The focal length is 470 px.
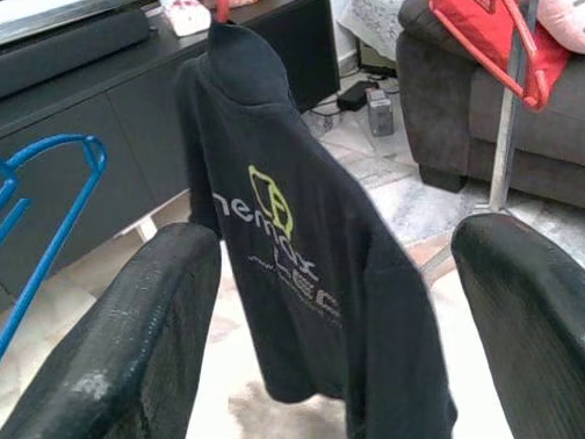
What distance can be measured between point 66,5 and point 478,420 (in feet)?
2.95

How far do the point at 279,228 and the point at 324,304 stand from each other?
87 millimetres

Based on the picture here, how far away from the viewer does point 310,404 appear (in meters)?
0.94

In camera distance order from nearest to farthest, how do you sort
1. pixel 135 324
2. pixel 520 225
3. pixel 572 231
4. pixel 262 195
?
pixel 135 324
pixel 520 225
pixel 262 195
pixel 572 231

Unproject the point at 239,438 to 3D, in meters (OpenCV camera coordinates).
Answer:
(-0.102, 0.427, 0.923)

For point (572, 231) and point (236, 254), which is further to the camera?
point (572, 231)

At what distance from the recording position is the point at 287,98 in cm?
34.8

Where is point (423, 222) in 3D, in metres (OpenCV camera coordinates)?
(0.369, 0.009, 1.313)

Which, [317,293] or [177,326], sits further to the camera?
[317,293]

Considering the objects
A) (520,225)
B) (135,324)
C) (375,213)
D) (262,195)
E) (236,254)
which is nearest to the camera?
(135,324)

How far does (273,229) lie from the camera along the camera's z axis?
17.87 inches

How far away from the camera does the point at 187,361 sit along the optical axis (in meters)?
0.08

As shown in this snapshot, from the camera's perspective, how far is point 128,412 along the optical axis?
0.06 meters

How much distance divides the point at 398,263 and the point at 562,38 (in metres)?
0.86

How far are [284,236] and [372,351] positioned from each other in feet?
0.44

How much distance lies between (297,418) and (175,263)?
3.058 ft

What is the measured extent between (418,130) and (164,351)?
4.405 feet

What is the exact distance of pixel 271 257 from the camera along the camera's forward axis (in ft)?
1.67

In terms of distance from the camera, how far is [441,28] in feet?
3.52

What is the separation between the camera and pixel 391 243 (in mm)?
317

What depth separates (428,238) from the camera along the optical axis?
4.129 ft

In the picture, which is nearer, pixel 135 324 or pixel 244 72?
pixel 135 324

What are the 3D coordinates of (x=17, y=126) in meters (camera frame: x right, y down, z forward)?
(-0.514, -0.175, 0.901)
